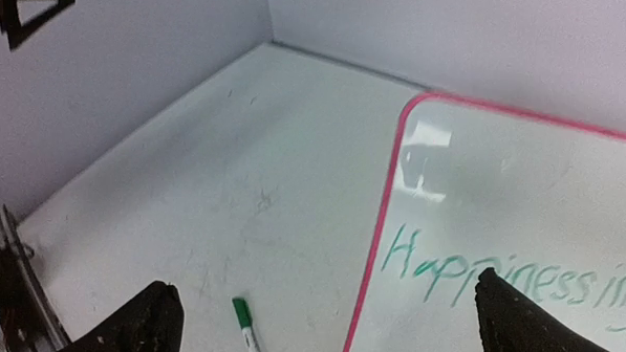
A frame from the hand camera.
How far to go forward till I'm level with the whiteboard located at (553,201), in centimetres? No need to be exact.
12 centimetres
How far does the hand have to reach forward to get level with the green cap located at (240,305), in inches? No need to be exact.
7 inches
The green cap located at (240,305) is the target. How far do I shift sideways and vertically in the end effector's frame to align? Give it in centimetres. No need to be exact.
left: 10 centimetres and down: 27 centimetres
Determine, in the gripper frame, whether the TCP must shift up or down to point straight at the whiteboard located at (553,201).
down
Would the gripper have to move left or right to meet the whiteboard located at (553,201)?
right
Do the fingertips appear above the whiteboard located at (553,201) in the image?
no
